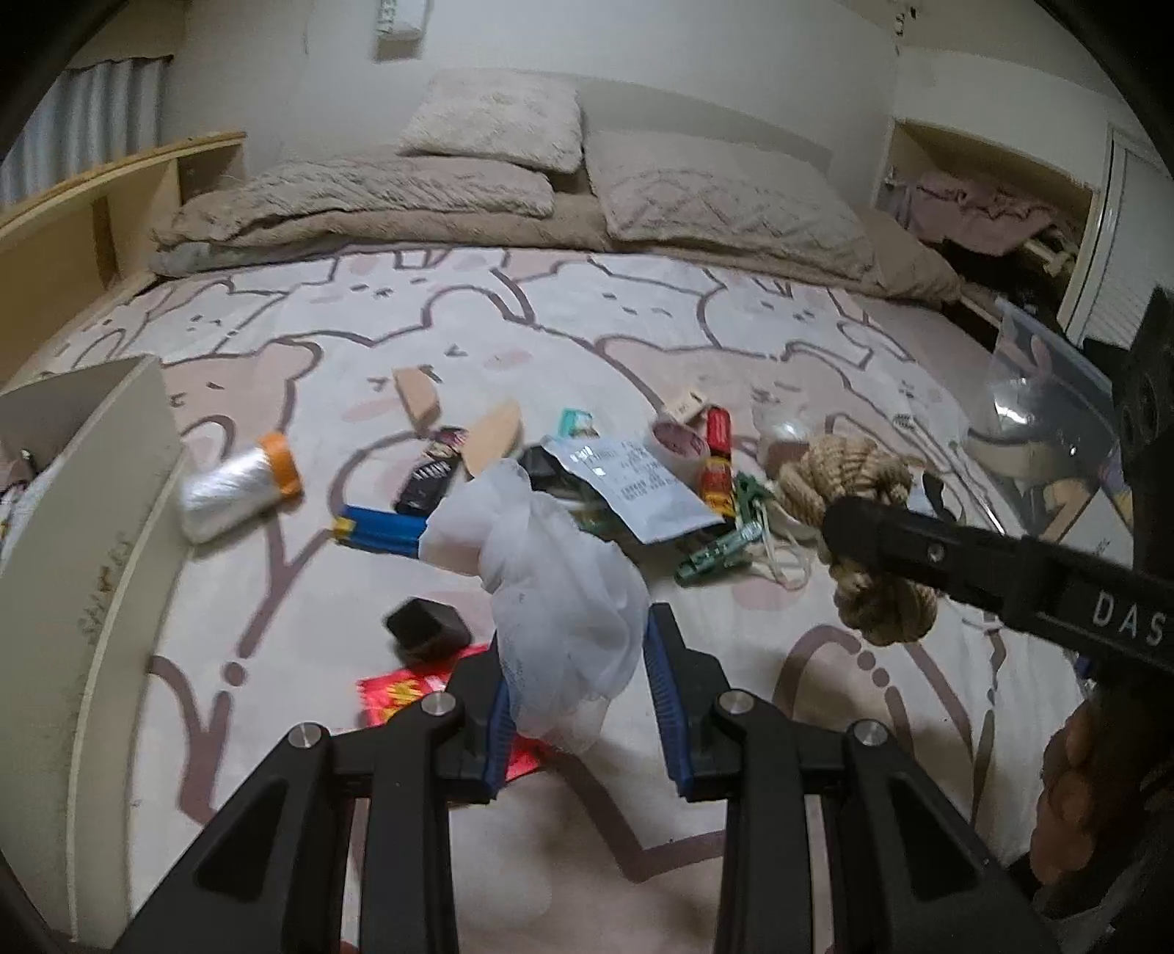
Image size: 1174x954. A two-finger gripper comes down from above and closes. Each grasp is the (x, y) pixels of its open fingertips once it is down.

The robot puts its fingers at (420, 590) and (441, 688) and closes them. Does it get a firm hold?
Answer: Yes

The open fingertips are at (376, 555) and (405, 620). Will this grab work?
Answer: No

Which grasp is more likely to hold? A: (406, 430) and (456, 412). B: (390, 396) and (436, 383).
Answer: B

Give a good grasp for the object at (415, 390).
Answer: [[390, 405], [445, 391]]

